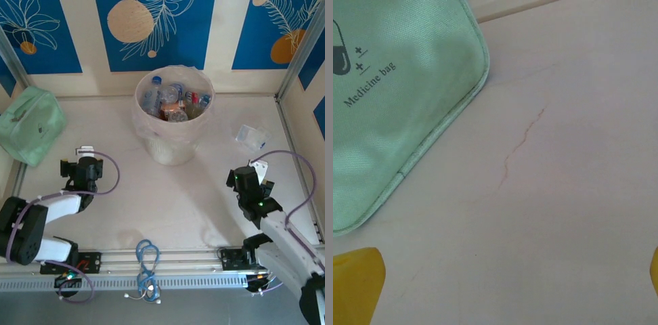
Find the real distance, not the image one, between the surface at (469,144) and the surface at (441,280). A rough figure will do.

13 cm.

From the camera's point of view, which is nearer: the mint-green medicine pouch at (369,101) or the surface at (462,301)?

The surface at (462,301).

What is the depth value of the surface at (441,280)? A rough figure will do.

20 cm.

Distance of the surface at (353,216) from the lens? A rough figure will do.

25 cm.

